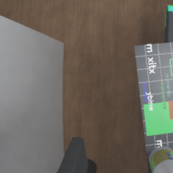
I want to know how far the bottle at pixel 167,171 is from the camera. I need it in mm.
279
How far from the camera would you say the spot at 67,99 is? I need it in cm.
108.6
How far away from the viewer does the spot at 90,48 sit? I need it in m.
1.053
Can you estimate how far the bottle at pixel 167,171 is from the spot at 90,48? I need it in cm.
83.0
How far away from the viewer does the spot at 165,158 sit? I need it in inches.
12.2
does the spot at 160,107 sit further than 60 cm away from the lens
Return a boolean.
False
